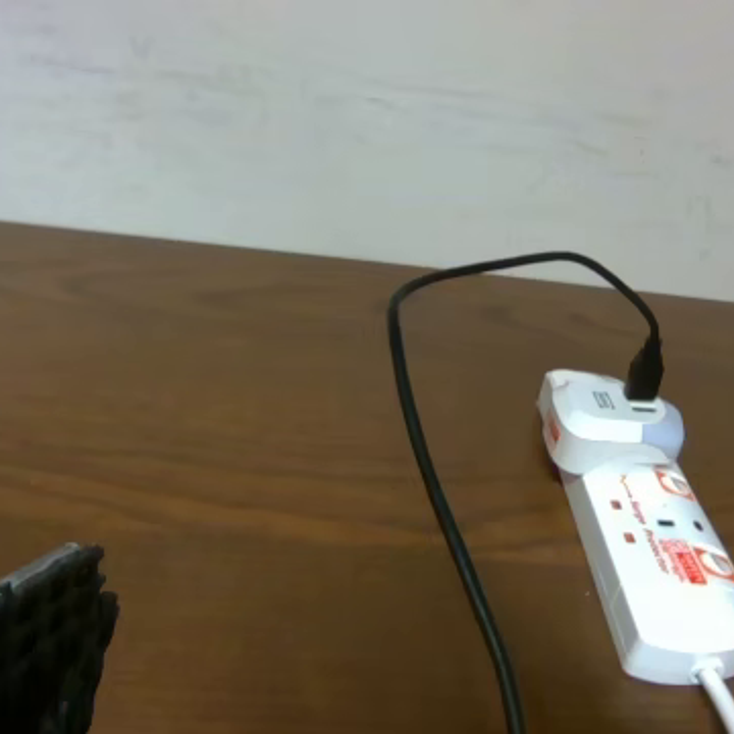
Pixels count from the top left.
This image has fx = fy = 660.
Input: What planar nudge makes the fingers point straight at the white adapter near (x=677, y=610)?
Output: 11.2 centimeters to the right and 14.4 centimeters down.
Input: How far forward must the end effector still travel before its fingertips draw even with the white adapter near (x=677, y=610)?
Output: Looks like 14.3 centimeters.
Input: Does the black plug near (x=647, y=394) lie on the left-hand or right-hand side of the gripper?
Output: From what I can see, right.
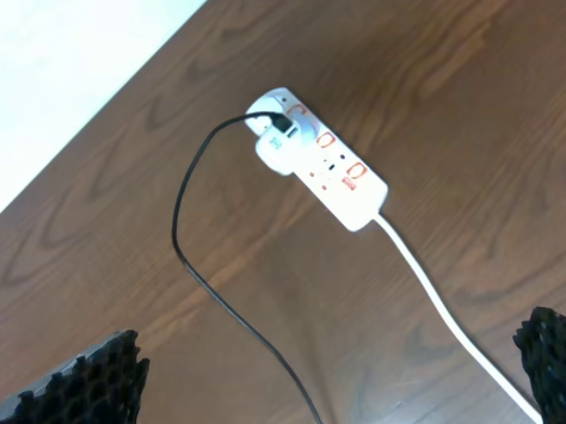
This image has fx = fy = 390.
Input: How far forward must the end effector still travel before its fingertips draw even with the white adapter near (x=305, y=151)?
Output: Looks like 36.4 centimeters.
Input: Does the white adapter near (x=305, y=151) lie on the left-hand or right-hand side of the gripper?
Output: From what I can see, left.
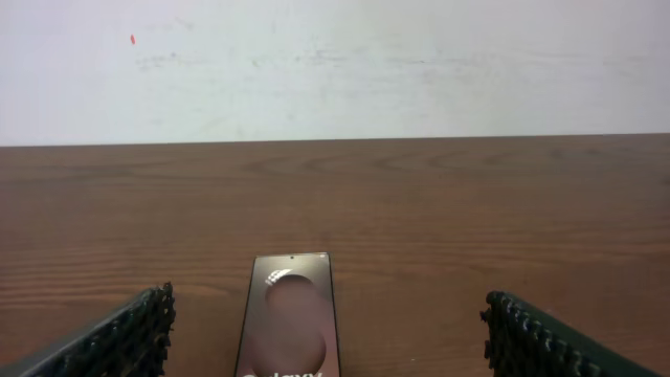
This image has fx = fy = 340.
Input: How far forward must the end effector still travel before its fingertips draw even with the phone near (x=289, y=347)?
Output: Looks like 11.6 centimeters.
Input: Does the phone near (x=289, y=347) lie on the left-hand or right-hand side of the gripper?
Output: From what I can see, left.
